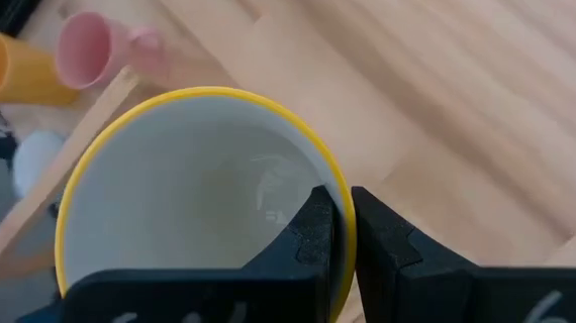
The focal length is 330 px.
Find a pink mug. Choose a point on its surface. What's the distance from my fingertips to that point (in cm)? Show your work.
Where the fingertips would meet: at (344, 199), depth ~ 10.9 cm
Pink mug: at (102, 45), depth ~ 39.6 cm
Ahead = object depth - fingertip depth = 39.6 - 10.9 = 28.7 cm
Right of the fingertips ~ -26.5 cm
Down from the fingertips ~ -13.7 cm
Distance = sqrt(ahead**2 + right**2 + down**2) = sqrt(28.7**2 + (-26.5)**2 + (-13.7)**2) = 41.4 cm
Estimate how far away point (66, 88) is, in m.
0.466
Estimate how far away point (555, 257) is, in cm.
29.5
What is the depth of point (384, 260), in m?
0.069
